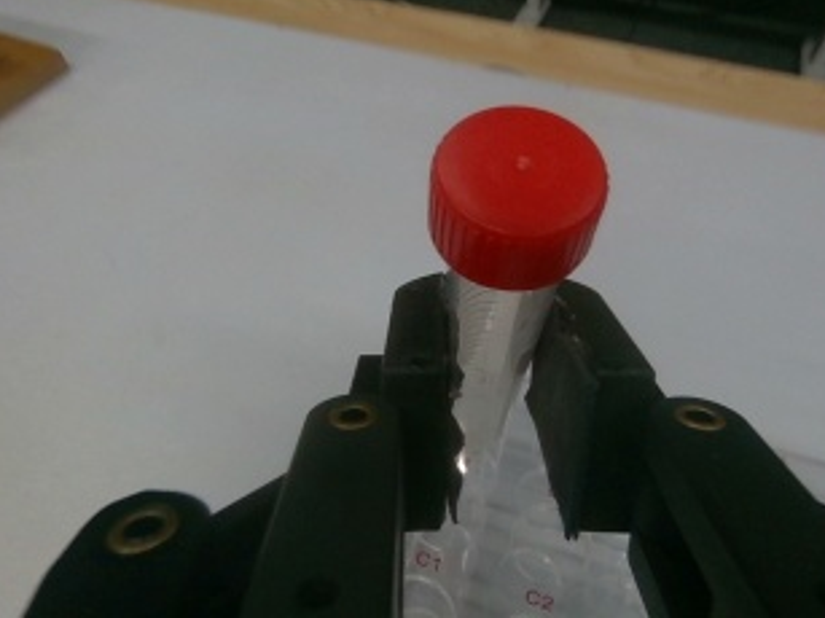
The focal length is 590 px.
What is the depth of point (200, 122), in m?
0.33
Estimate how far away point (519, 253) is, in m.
0.06
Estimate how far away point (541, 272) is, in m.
0.07
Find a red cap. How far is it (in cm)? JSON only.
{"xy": [519, 181], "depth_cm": 6.3}
